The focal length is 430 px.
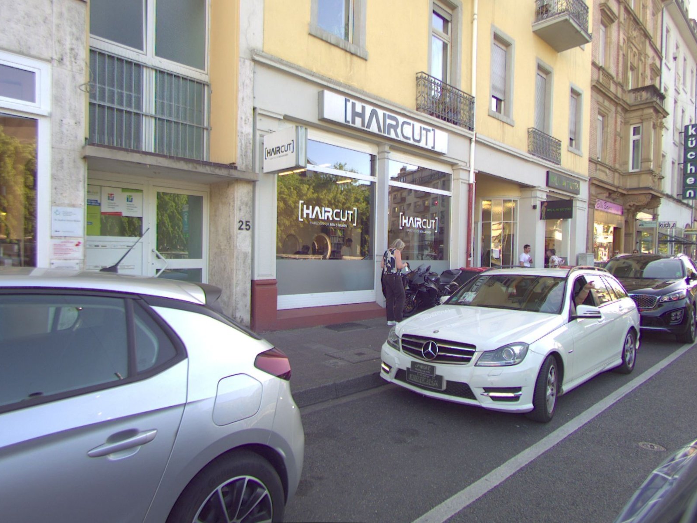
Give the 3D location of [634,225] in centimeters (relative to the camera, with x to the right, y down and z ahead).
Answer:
(1431, -176, 2273)

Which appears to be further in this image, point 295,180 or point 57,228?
point 295,180

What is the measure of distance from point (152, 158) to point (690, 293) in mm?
9532

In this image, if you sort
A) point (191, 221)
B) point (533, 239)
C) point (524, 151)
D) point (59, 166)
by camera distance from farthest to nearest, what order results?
point (533, 239)
point (524, 151)
point (191, 221)
point (59, 166)

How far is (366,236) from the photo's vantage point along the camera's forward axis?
9392 mm

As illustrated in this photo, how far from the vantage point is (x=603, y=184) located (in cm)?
1902

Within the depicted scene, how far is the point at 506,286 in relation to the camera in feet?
19.8

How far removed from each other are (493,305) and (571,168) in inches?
530

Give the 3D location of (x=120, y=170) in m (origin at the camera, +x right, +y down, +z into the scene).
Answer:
(-3.43, -1.32, 6.27)

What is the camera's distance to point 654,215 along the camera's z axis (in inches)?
988

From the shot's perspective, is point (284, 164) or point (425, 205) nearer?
point (284, 164)

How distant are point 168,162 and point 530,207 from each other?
1255cm

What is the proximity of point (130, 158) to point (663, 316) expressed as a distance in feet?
30.7

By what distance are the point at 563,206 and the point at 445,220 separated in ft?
17.4

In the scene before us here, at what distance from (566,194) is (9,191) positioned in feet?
56.7

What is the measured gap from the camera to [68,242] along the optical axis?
517 centimetres

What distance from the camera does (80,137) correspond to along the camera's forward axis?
5.19 metres

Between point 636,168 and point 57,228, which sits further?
point 636,168

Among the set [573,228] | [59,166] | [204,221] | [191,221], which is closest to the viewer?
[59,166]

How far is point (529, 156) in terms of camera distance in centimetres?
1406

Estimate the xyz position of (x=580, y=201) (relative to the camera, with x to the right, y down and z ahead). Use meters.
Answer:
(8.90, -2.23, 17.35)

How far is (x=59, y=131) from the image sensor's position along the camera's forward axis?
198 inches

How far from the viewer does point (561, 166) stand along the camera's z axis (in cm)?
1568
